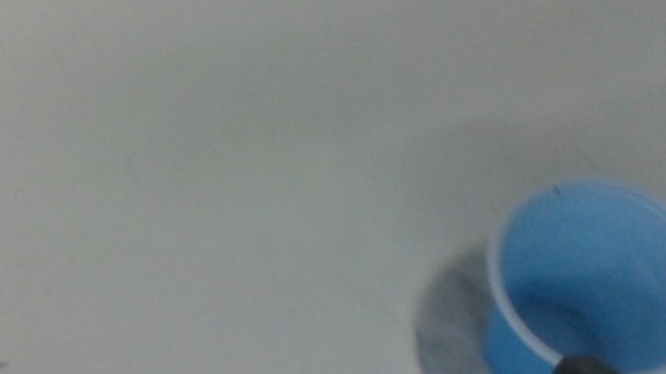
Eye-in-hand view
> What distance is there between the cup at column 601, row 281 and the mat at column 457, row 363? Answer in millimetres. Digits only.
62
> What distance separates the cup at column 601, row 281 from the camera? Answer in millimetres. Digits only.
334
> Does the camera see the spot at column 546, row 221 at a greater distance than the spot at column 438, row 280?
No
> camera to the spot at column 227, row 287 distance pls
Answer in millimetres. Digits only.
365
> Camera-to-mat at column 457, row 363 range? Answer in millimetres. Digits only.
349
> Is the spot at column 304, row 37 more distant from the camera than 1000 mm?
No
